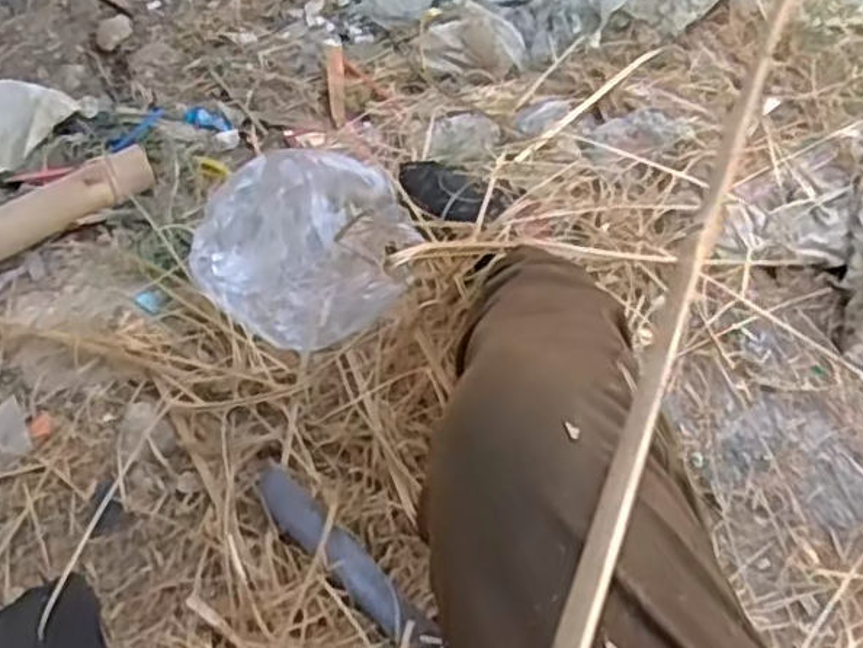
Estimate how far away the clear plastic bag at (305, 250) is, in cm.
80.0
